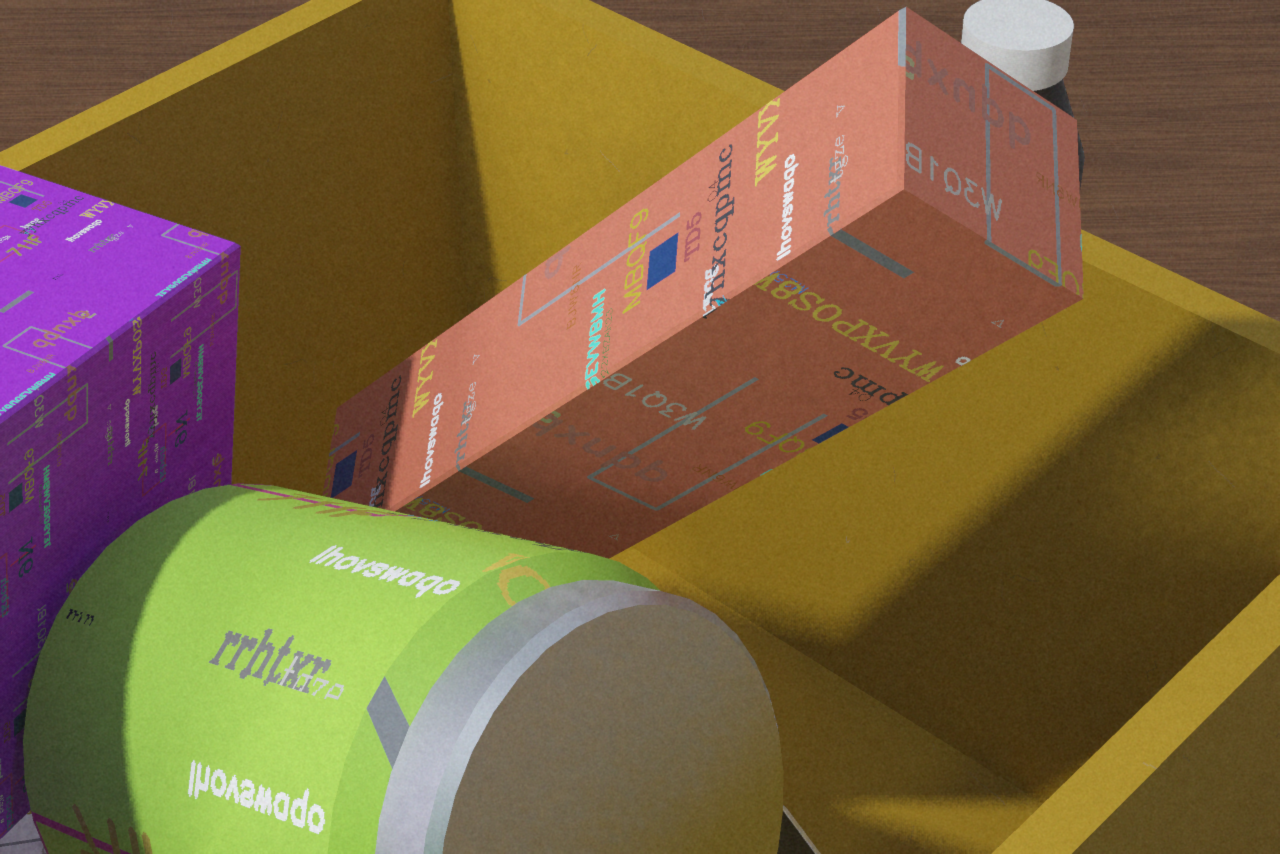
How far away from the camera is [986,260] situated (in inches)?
15.41

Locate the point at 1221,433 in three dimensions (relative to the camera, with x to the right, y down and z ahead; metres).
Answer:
(0.124, 0.001, 0.503)

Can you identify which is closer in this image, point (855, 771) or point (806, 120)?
point (806, 120)

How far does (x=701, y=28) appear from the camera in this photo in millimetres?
2566

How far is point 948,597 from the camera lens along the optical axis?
0.594 meters

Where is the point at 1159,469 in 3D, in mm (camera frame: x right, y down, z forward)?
(115, 9, 521)

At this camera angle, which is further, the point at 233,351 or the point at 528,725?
the point at 233,351

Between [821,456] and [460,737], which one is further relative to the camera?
[821,456]

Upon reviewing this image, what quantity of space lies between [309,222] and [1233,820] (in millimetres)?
291

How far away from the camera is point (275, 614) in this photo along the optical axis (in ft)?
1.289

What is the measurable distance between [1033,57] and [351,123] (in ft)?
0.606

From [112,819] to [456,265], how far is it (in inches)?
11.40

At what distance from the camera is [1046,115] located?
1.357 feet

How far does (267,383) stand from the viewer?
0.631m

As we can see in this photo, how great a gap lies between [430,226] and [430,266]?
0.013 metres

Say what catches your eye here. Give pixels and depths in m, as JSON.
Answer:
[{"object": "box", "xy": [739, 305], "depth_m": 0.407}]

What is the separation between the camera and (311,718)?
37.3 centimetres

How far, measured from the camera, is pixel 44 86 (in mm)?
2476
